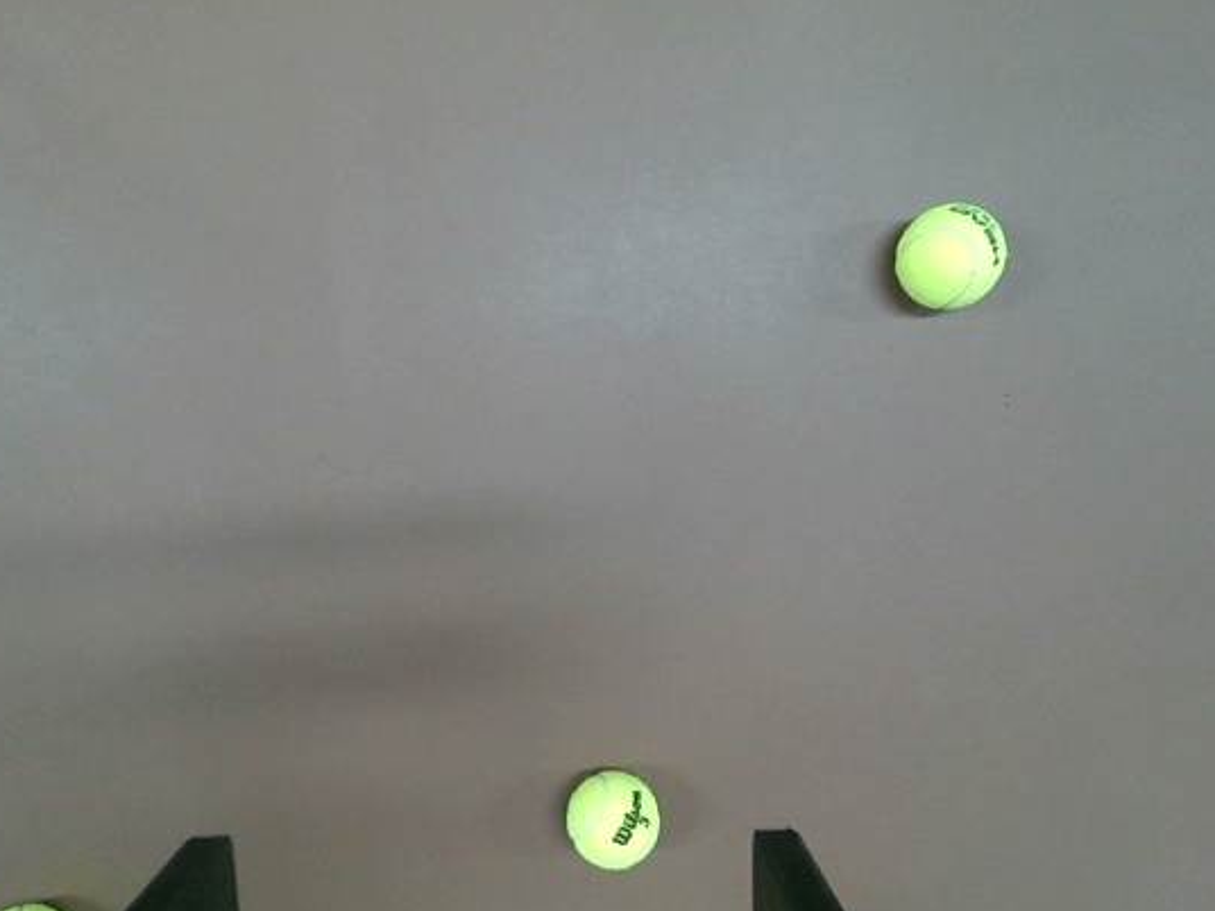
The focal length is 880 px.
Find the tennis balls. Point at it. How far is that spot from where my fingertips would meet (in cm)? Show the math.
Where the fingertips would meet: pixel (495, 844), depth ≈ 16.4 cm
Tennis balls: pixel (615, 819), depth ≈ 61.8 cm
Ahead = object depth - fingertip depth = 61.8 - 16.4 = 45.4 cm
Right of the fingertips ≈ 5.4 cm
Down from the fingertips ≈ 14.8 cm
Total distance = √(ahead² + right² + down²) = √(45.4² + 5.4² + 14.8²) = 48.1 cm
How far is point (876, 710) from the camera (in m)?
0.665
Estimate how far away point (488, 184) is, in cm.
59.8
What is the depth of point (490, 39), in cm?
58.1
